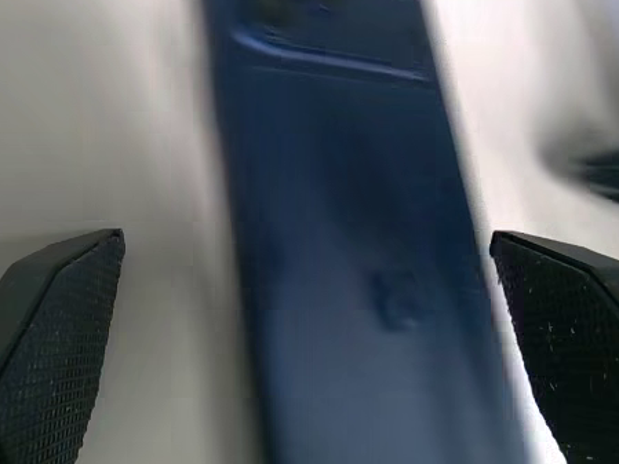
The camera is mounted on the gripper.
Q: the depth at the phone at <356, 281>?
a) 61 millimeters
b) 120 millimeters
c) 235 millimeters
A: b)
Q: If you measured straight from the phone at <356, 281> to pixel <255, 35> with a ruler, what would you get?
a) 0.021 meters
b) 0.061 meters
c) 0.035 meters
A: b)
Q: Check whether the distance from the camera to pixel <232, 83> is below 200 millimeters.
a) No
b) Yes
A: b)
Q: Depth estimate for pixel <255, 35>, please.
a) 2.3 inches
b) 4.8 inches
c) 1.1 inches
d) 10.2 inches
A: b)
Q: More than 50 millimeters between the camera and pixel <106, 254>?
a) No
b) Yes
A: b)
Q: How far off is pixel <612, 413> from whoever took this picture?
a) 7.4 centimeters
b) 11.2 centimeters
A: a)
